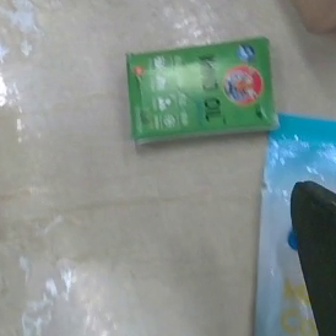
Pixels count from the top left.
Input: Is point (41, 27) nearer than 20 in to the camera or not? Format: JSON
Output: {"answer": true}
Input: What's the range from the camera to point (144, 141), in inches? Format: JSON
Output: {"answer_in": 8.9}
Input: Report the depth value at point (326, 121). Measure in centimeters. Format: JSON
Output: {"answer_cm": 21.8}
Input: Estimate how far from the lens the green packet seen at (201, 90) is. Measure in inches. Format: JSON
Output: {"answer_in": 8.0}
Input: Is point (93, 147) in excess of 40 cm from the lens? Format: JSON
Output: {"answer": false}
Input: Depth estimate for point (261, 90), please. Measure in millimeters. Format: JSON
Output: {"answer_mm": 204}
